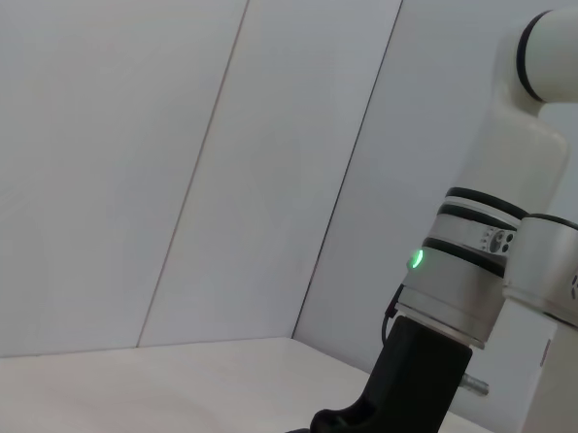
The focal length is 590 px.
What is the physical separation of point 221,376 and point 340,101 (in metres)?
0.47

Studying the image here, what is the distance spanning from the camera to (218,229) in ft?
2.53

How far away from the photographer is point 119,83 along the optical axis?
577 mm

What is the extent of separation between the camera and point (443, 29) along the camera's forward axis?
3.243ft

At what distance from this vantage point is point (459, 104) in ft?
3.16

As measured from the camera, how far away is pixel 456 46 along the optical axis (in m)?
0.98

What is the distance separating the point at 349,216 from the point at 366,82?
22.9cm

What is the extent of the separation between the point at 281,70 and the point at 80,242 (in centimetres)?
35.2

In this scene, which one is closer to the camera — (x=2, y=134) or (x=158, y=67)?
(x=2, y=134)

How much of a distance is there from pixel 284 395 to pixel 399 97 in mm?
542

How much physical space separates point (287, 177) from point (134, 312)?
0.30 m

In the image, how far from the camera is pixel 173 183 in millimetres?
677

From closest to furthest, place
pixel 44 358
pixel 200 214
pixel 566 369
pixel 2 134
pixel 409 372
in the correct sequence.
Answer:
pixel 409 372 < pixel 2 134 < pixel 44 358 < pixel 200 214 < pixel 566 369

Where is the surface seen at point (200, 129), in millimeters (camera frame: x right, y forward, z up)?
(-103, 689, 101)

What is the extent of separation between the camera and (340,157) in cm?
99.3

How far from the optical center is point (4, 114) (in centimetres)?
49.3

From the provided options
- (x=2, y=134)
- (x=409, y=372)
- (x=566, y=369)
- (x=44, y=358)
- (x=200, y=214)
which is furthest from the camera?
(x=566, y=369)

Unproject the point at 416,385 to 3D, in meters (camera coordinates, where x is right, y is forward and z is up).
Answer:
(0.085, 0.397, -0.113)

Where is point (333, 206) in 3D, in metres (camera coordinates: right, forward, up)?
(0.077, 1.022, 0.018)

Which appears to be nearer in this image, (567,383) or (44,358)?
(44,358)

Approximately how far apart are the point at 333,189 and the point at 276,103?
25.2 centimetres

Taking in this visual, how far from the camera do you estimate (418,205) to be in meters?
0.97

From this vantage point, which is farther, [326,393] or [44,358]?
[326,393]
